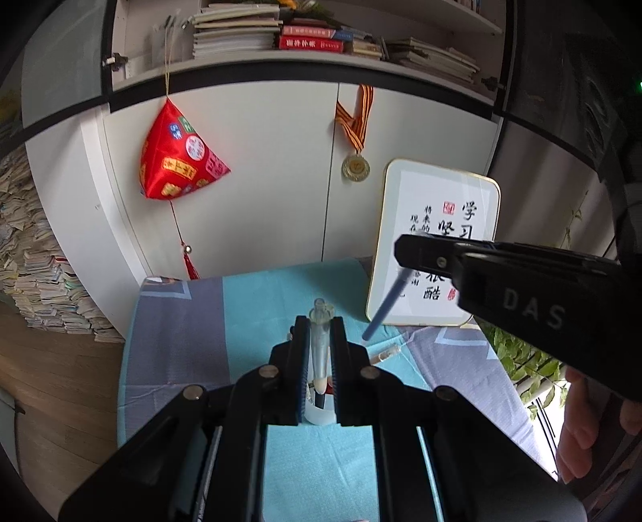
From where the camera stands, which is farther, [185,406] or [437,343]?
[437,343]

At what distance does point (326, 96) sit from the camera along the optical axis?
16.74 inches

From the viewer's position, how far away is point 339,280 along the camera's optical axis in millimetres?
429

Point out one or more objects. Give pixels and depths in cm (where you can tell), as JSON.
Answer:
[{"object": "clear pen holder", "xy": [319, 416]}, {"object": "teal mat", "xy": [273, 297], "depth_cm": 38.9}, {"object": "clear pen cap", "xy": [320, 341]}, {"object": "medal", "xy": [355, 167], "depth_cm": 54.4}, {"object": "loose pen", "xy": [385, 355]}, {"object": "red hanging ornament", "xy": [177, 161], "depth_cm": 33.0}]

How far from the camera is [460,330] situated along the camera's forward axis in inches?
14.18

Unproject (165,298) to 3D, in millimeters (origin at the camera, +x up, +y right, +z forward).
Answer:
(-63, -271, 358)

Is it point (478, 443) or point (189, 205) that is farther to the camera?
point (189, 205)

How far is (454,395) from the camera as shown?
0.06 meters

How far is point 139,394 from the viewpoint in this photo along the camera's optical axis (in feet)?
0.75

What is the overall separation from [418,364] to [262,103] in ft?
1.76

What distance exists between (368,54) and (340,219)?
452 millimetres

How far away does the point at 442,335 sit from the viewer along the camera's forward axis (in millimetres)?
352

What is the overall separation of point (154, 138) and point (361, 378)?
462 mm

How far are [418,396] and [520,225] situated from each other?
82.0 cm

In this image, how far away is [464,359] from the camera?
31.9 cm

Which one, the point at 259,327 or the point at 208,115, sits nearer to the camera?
the point at 259,327

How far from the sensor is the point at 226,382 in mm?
274

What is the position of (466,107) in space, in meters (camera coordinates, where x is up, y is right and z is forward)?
(0.436, 0.405, 0.501)
